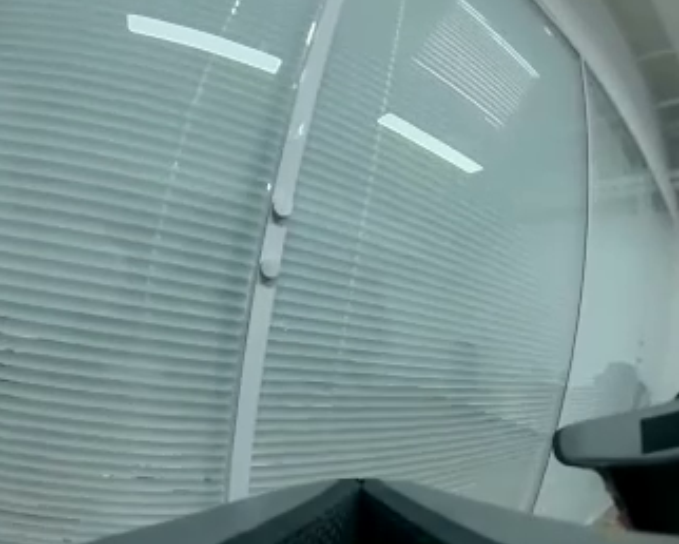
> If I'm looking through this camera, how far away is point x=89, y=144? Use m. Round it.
0.45 meters
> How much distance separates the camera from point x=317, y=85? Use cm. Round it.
63 centimeters
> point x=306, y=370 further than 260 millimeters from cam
Yes
